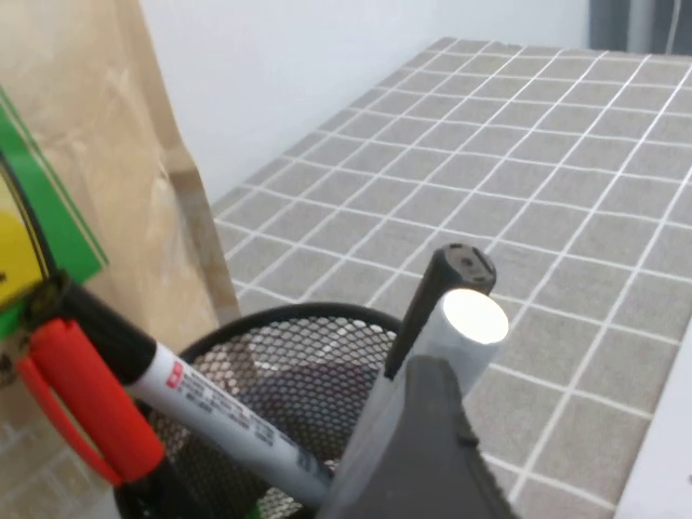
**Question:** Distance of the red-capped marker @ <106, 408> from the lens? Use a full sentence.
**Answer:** The depth of the red-capped marker @ <106, 408> is 14.7 centimetres.

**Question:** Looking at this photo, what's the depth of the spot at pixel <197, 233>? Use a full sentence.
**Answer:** Looking through the camera, the spot at pixel <197, 233> is about 23.1 centimetres away.

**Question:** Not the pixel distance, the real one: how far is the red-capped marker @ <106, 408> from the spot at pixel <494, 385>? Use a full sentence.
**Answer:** The vector from the red-capped marker @ <106, 408> to the spot at pixel <494, 385> has a length of 19.6 centimetres.

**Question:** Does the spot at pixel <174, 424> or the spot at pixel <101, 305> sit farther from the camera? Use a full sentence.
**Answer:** In this photo, of the spot at pixel <174, 424> and the spot at pixel <101, 305>, the more distant one is the spot at pixel <174, 424>.

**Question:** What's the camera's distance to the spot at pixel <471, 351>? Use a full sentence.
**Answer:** The spot at pixel <471, 351> lies at roughly 12.4 centimetres from the camera.

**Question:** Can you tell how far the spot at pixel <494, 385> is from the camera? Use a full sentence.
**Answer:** In this image, the depth of the spot at pixel <494, 385> is roughly 29.9 centimetres.

